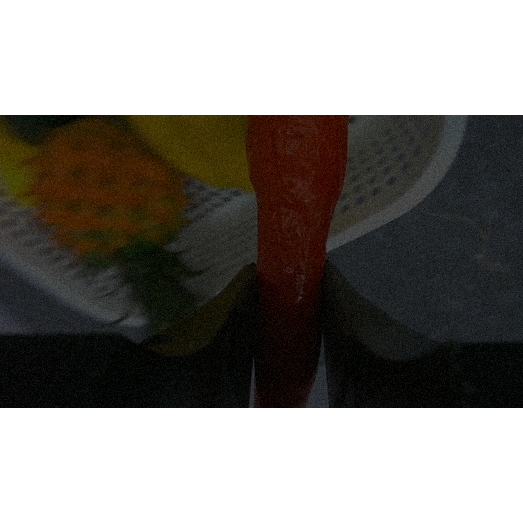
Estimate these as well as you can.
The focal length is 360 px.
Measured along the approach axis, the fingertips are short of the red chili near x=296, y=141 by 1.6 centimeters.
